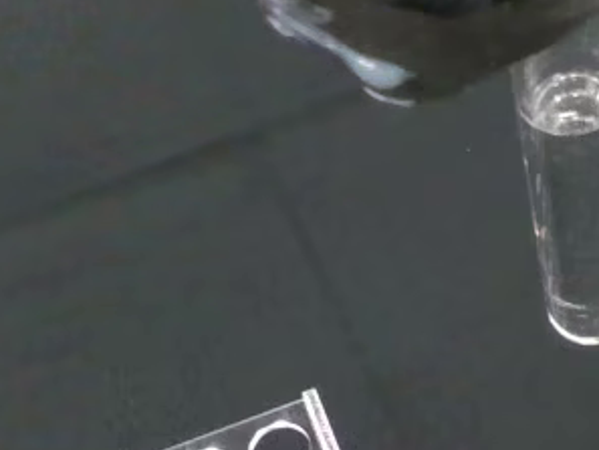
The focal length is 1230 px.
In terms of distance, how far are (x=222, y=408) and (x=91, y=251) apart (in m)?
0.107

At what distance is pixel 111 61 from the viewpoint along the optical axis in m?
0.625

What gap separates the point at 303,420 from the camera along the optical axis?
0.460 m

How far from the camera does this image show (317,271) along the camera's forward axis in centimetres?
51.5

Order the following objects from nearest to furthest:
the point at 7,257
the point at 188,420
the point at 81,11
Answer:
the point at 188,420 → the point at 7,257 → the point at 81,11

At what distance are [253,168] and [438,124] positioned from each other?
0.087 meters

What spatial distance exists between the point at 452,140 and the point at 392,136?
2.8 centimetres

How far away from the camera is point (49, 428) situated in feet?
1.577

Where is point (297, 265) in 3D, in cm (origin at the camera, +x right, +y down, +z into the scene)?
(-0.1, 1.7, 52.0)

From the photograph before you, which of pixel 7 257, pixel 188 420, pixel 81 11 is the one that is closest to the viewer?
pixel 188 420

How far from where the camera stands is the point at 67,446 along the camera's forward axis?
47.5 cm

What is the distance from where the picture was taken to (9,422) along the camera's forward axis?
48.6 centimetres

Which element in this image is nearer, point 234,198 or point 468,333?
point 468,333

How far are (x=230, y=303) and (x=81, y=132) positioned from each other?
135 millimetres

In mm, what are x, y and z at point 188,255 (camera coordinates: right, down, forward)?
(-48, 13, 531)

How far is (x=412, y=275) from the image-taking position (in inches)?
19.95

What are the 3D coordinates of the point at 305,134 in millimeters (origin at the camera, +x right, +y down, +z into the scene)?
(3, -42, 572)

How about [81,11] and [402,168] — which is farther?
[81,11]

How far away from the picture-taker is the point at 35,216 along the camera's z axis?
22.03 inches

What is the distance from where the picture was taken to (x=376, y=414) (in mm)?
464

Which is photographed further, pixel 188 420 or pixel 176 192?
pixel 176 192

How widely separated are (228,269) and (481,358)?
0.117 meters
